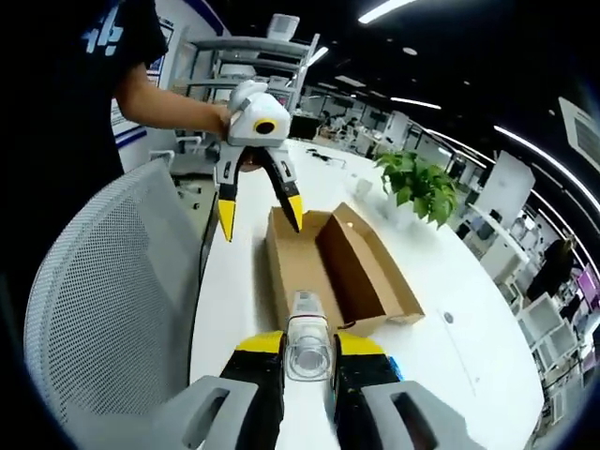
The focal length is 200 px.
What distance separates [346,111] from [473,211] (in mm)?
4733

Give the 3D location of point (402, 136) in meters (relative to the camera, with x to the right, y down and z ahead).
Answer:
(2.890, -3.217, 5.050)

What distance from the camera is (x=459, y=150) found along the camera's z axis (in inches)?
167.54

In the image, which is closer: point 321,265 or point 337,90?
point 321,265

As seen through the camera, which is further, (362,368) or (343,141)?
(343,141)

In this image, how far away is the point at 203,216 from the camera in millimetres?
1645

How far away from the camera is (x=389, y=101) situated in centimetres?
467.0

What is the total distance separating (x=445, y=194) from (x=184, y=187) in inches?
88.54

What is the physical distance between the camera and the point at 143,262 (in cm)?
20.2

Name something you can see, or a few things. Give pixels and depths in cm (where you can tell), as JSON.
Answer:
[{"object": "grey mesh chair", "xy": [103, 281]}, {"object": "green plant", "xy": [419, 183], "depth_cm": 59.4}, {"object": "white tube", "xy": [307, 344], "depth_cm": 9.7}]

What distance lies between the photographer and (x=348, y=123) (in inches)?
215.06

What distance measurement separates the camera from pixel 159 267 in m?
0.24

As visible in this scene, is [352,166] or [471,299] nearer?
[471,299]

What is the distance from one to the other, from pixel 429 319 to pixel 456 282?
0.28m

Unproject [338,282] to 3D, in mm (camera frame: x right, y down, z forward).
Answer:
(63, 91, 415)

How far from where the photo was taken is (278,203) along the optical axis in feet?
2.05

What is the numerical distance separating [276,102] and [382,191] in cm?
97.7

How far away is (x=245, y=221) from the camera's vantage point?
50.9 centimetres
